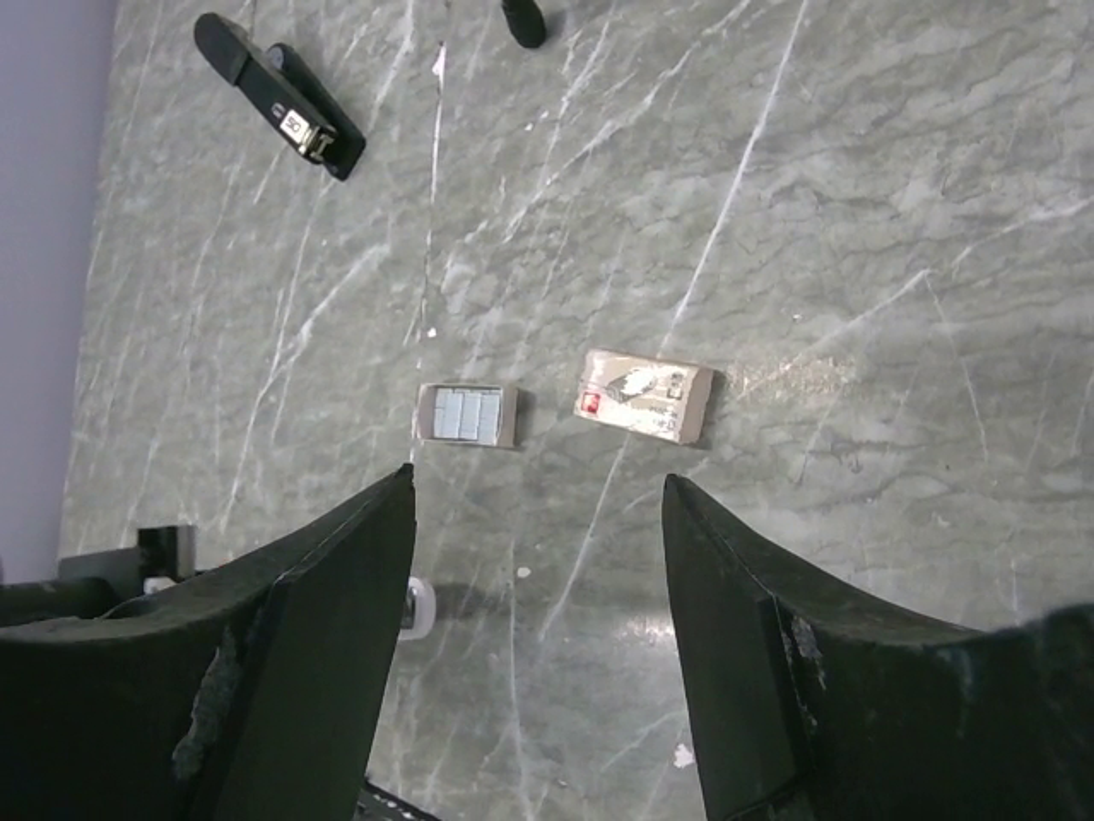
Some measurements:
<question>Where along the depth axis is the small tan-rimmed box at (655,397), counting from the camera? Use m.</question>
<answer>0.275 m.</answer>
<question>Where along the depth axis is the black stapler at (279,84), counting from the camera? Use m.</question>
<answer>0.419 m.</answer>
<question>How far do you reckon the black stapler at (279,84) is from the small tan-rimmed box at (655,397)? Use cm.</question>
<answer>32.5 cm.</answer>
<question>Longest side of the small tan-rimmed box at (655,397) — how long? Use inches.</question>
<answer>2.2 in.</answer>
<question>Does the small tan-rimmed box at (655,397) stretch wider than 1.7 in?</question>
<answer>No.</answer>
